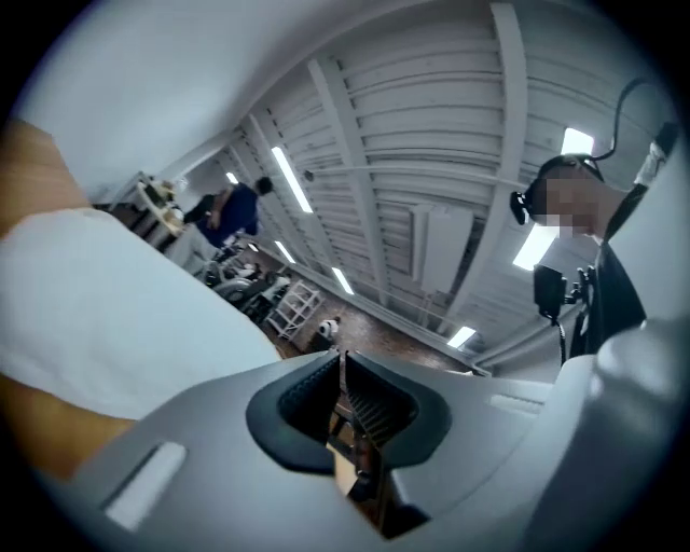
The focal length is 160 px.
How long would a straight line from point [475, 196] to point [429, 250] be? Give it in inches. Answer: 34.8 inches
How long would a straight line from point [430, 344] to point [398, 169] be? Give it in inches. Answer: 161.1 inches
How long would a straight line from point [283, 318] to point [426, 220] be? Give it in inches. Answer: 201.8 inches
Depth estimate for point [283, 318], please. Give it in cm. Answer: 528.1 centimeters
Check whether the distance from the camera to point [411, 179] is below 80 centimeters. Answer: no
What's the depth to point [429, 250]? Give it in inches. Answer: 80.1 inches
